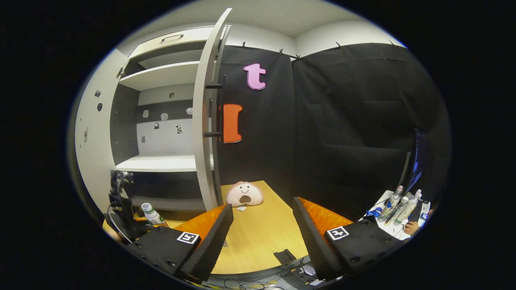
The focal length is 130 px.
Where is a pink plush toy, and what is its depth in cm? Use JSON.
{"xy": [244, 194], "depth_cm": 70.9}
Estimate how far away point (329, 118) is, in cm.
85.4
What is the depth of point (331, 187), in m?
0.862
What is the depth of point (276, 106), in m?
1.051
